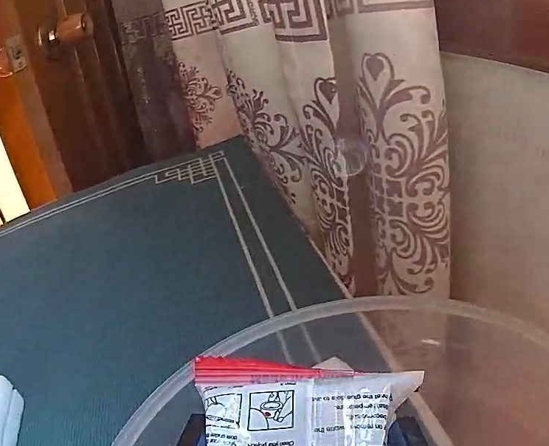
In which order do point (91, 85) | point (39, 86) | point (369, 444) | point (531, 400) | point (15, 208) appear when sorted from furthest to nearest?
point (15, 208) → point (91, 85) → point (39, 86) → point (531, 400) → point (369, 444)

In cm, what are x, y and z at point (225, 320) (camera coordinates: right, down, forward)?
(-3.1, 5.9, 27.6)

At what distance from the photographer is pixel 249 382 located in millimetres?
106

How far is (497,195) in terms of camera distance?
0.206m

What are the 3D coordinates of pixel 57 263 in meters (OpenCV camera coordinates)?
(-0.203, 0.031, 0.391)

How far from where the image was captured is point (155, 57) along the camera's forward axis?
85.3 cm

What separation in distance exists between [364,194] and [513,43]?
0.392 feet

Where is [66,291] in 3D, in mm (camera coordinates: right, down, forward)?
(-173, 50, 346)

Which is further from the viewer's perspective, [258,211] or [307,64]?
[258,211]

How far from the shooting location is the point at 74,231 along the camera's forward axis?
1.446ft

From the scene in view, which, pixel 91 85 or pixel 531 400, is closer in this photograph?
pixel 531 400

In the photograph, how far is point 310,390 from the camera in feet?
0.332

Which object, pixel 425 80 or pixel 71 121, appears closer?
pixel 425 80

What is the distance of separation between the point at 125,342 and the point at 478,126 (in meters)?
0.244

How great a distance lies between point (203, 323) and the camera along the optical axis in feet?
0.913

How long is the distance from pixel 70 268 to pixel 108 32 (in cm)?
65.5

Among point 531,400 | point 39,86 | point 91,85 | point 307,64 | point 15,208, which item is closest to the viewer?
point 531,400

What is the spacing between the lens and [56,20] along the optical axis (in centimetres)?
64.5

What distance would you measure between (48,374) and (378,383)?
0.248 meters

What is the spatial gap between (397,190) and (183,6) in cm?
52.4

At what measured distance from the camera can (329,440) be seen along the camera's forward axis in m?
0.093

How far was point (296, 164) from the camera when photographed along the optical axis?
34.0cm

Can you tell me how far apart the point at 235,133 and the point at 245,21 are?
1.281 ft
